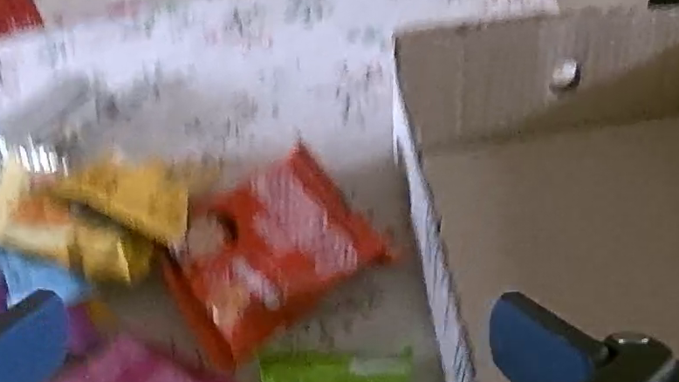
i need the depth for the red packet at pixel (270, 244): about 29.7 cm
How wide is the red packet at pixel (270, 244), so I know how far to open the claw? about 9.2 cm
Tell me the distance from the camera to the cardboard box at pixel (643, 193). about 30.5 cm
